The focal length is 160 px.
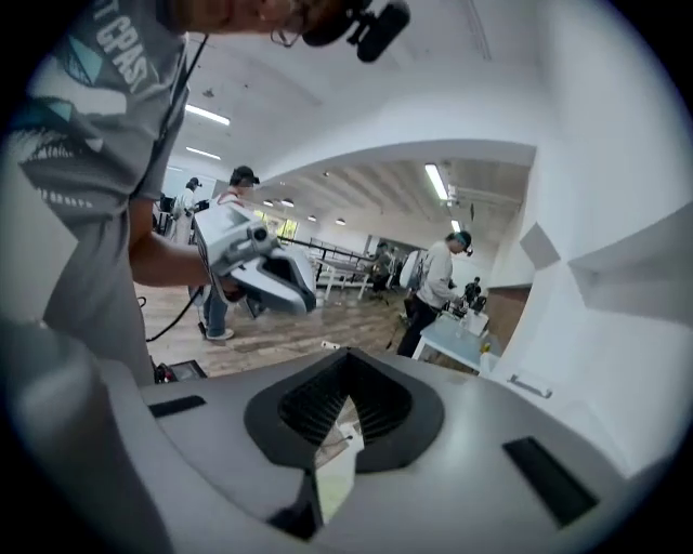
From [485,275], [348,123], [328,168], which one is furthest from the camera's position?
[485,275]

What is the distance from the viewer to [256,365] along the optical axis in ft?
4.020

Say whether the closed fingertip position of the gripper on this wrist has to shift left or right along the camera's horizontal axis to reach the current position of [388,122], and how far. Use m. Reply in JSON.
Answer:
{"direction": "right", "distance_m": 0.341}

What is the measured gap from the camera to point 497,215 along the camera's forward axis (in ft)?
9.147

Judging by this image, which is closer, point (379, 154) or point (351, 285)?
point (379, 154)

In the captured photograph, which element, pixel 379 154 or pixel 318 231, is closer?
pixel 379 154

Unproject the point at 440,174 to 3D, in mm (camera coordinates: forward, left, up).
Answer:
(2218, -1464, 1594)

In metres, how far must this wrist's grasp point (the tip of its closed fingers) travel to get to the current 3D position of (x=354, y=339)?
2.269

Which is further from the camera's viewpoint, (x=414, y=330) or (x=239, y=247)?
(x=414, y=330)

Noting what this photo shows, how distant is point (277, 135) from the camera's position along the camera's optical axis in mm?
2150

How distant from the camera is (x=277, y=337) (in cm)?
170.9

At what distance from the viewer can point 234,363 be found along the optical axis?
1141 millimetres

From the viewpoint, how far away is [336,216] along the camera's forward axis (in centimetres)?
490.3

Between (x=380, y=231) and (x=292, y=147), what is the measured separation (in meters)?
3.281

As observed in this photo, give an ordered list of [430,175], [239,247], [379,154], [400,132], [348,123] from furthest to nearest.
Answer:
[430,175] > [348,123] > [379,154] > [400,132] > [239,247]

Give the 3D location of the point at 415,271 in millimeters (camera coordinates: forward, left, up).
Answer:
(1590, -665, 22)

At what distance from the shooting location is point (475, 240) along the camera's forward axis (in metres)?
4.147

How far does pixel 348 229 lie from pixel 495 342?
4.488m

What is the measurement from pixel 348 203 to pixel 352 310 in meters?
3.269

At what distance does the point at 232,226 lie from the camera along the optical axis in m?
0.188

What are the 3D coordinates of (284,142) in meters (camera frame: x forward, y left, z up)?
(2.292, 1.134, 2.281)

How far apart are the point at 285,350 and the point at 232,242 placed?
1.693 metres

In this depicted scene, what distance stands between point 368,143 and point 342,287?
12.040ft

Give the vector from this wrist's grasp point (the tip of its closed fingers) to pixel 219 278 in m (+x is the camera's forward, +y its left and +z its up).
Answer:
(0.063, 0.152, 0.046)

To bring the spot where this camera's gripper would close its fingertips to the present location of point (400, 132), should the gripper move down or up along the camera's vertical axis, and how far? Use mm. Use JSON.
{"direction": "up", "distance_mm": 1154}

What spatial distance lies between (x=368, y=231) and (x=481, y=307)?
3542mm

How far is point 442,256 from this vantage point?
1.426 metres
